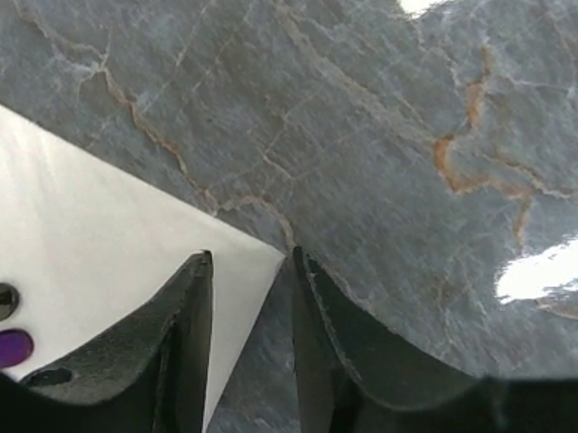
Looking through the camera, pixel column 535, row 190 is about 13.7 cm away.
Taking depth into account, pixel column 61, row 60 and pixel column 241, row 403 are 11.0 cm apart.
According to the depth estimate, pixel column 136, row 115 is 15.9 cm from the camera.
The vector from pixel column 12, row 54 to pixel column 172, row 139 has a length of 5.7 cm.
